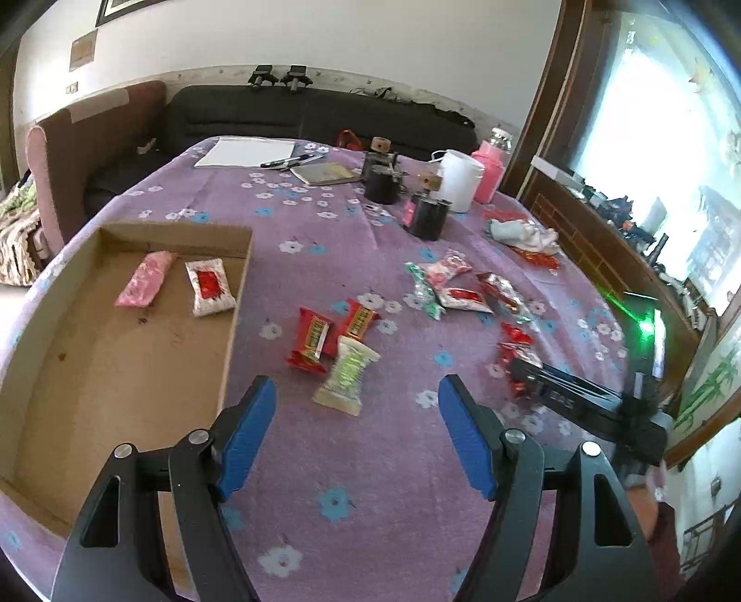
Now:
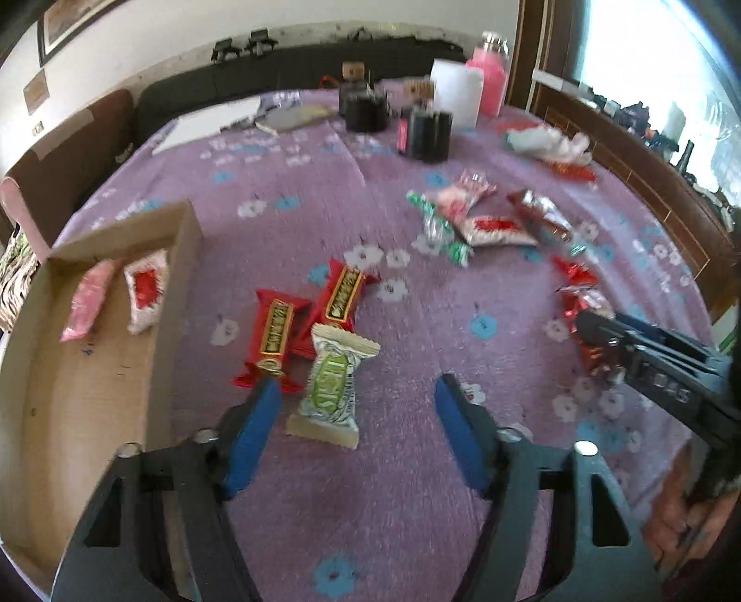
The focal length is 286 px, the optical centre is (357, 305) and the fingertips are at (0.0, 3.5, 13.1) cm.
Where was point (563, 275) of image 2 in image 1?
[508, 336]
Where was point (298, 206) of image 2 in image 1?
[325, 253]
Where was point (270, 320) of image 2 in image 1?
[311, 328]
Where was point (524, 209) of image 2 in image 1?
[488, 286]
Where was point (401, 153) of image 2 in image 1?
[405, 228]
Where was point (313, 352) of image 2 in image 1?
[336, 353]
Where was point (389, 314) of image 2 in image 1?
[383, 340]
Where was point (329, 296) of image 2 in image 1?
[349, 321]
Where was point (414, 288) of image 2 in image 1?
[401, 328]
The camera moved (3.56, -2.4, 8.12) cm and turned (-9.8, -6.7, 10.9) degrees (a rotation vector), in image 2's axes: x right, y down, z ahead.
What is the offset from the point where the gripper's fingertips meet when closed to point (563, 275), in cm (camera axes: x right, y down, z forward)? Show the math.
Same point in image 1: (508, 336)
Lens distortion: too large to triangulate
Estimated depth ≈ 18.7 cm
Right of the camera ≈ 16.7 cm
Down from the camera ≈ -2.4 cm
From the fingertips = (right, down, depth) − fingertips = (16.7, -2.4, 18.7) − (0.0, 3.5, 13.1) = (16.7, -5.9, 5.6) cm
Between the fingers? no
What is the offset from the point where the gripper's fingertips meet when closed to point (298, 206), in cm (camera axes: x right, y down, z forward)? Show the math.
Same point in image 1: (325, 253)
Lens distortion: too large to triangulate
Estimated depth ≈ 22.5 cm
Right of the camera ≈ -5.0 cm
Down from the camera ≈ -8.2 cm
From the fingertips = (right, down, depth) − fingertips = (-5.0, -8.2, 22.5) − (0.0, 3.5, 13.1) = (-5.0, -11.7, 9.4) cm
Between the fingers? no
